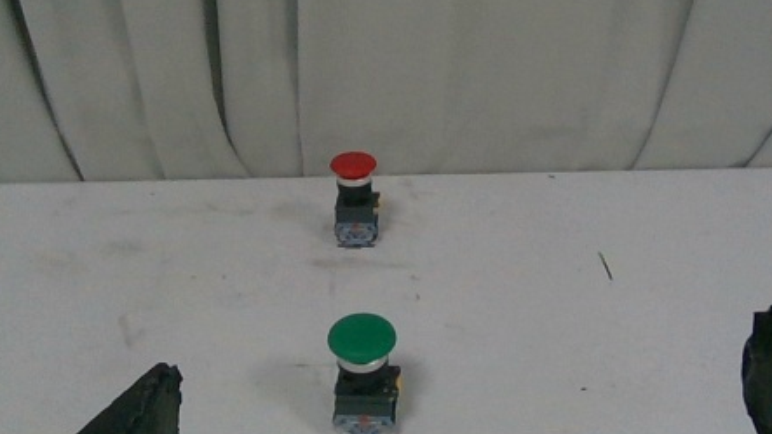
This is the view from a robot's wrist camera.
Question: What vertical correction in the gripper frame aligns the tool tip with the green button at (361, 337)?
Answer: down by 18.4 cm

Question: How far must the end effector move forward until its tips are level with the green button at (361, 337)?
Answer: 22.3 cm

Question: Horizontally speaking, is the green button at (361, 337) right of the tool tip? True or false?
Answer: false

